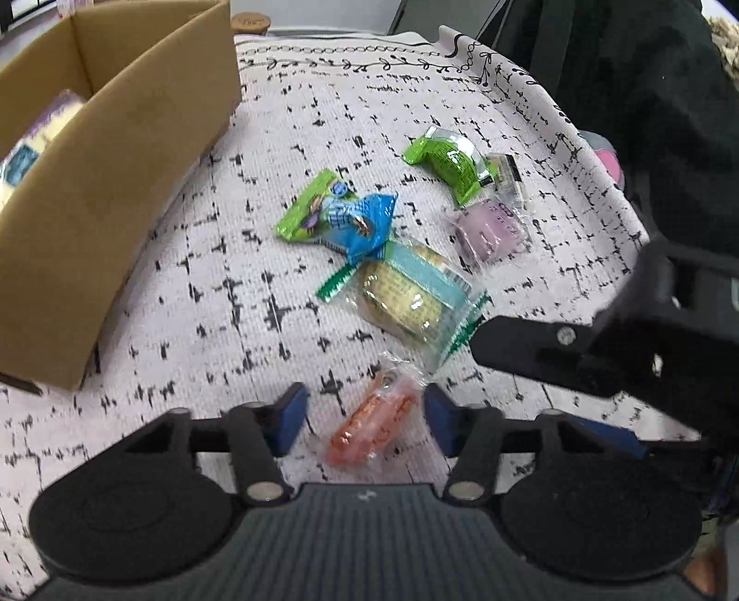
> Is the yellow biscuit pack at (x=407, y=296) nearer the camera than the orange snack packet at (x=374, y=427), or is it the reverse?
The orange snack packet.
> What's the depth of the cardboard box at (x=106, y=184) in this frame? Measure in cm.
Approx. 10 centimeters.
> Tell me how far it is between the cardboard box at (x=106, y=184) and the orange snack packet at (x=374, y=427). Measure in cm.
Approx. 15 centimeters.
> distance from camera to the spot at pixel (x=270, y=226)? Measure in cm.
Approx. 19 centimeters.
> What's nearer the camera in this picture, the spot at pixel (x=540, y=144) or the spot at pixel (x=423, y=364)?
The spot at pixel (x=423, y=364).
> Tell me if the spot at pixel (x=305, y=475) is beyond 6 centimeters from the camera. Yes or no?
Yes.
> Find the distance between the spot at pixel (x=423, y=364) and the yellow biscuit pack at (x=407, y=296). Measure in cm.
Approx. 4 centimeters.
